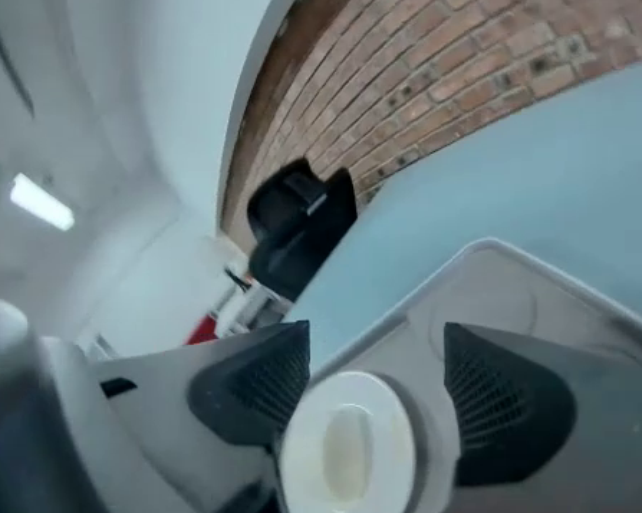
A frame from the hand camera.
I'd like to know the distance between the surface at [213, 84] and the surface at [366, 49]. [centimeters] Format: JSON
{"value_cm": 80.6}
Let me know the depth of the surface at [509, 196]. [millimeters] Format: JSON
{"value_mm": 212}
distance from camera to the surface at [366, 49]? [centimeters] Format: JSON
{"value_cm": 46.9}
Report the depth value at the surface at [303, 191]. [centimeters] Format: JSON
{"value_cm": 66.7}
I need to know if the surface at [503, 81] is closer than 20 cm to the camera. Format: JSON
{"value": false}
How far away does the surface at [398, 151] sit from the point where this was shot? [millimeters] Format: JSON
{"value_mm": 686}
